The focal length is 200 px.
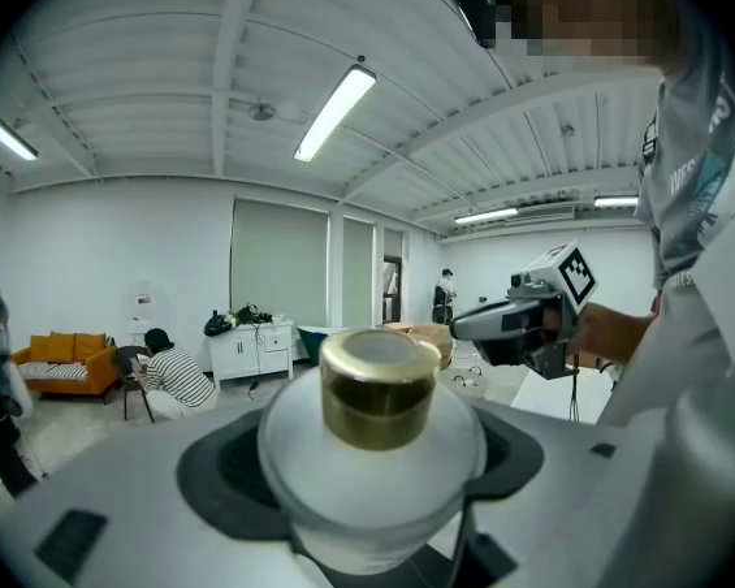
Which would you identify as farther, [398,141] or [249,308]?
[249,308]

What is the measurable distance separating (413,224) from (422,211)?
627 mm

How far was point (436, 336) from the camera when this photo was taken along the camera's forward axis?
2781 millimetres

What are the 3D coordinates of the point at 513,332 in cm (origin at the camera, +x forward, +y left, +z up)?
(19.0, -16.5, -4.1)

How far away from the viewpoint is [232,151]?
5.958 ft

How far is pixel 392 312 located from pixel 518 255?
10.398 feet

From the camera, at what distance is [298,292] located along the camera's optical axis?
3.009 m

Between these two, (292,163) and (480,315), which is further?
(292,163)

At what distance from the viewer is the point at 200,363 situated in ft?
6.786

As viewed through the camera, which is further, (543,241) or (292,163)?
(543,241)

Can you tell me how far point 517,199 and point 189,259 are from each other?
205.85 inches

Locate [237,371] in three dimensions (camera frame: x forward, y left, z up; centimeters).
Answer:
(194.2, 151.9, -88.8)

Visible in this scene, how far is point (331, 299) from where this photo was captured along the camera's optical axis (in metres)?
3.252

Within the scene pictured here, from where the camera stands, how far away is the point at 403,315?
446.1 centimetres

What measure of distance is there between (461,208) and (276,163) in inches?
119.92

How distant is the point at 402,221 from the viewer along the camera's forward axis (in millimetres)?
4275

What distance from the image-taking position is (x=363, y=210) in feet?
11.950
